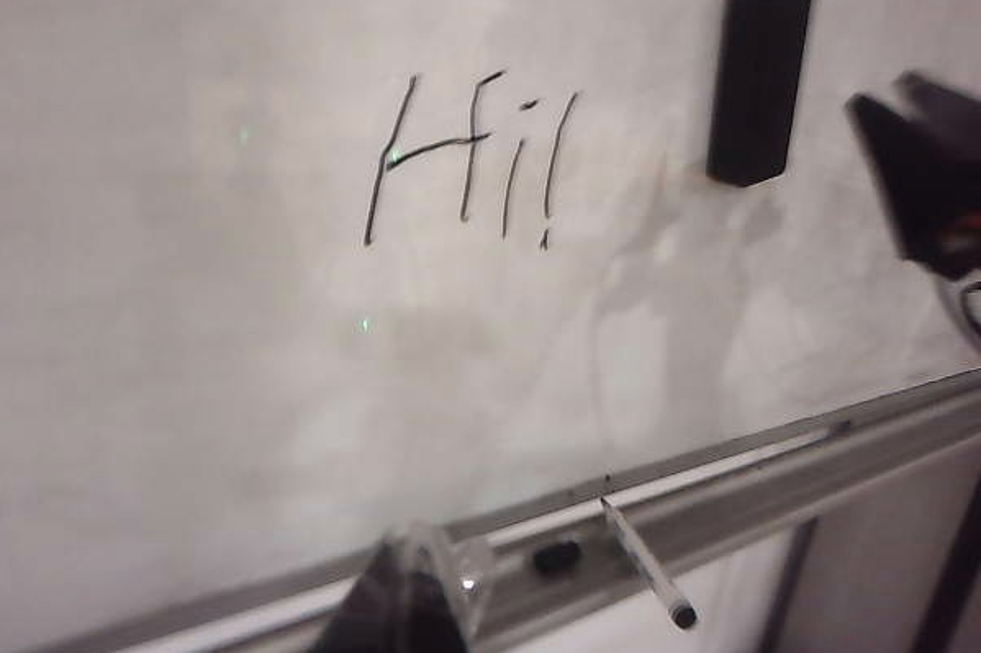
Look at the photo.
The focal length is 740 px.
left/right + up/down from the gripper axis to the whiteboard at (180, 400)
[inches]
It's 5.3 inches left and 6.0 inches down.

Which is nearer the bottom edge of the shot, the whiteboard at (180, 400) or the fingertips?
The fingertips are nearer the bottom of the shot than the whiteboard at (180, 400).

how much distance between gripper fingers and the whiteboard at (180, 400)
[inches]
The whiteboard is 11.8 inches away.

